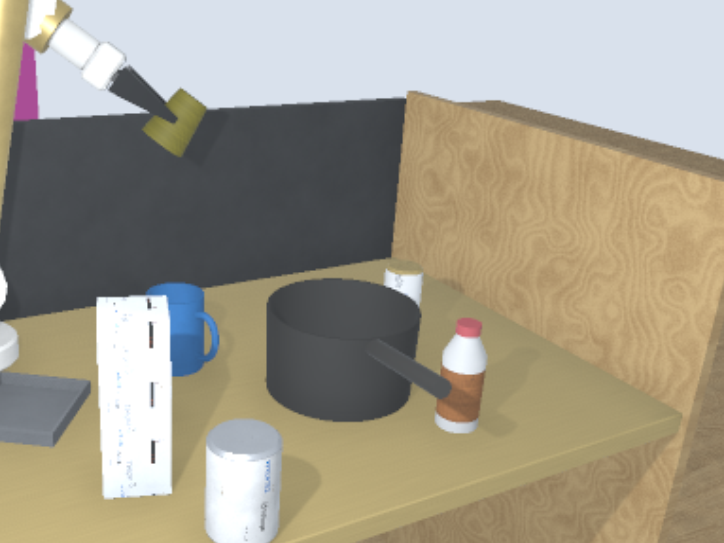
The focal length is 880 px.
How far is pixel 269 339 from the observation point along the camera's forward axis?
1126 millimetres

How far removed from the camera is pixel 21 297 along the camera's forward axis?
1323 mm

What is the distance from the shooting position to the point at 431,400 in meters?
1.172

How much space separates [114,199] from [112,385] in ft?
1.836

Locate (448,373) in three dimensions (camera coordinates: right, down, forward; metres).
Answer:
(0.105, 0.124, 1.078)

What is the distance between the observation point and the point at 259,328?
1.338 m

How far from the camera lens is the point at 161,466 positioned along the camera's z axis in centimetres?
91.1

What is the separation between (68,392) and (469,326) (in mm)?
511

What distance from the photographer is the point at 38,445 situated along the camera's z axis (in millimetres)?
989

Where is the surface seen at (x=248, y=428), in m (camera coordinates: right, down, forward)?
(-0.111, 0.154, 0.858)

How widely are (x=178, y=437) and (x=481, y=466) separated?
356 mm

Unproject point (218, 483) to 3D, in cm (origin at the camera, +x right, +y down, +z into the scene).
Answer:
(-13.6, 20.1, 82.7)

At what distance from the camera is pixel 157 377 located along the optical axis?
87.3cm

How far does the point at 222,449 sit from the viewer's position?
819mm

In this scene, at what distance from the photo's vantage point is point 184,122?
1182 millimetres
